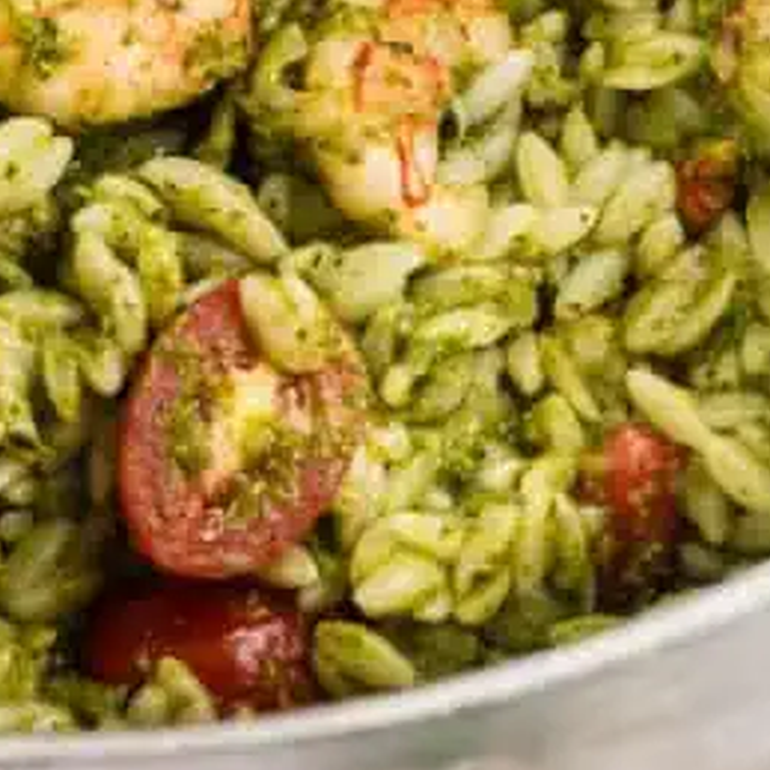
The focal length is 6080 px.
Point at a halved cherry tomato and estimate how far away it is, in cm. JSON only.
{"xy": [233, 441], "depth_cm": 49.4}
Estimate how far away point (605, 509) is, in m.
0.51
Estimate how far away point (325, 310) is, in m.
0.51
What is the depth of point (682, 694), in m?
0.44
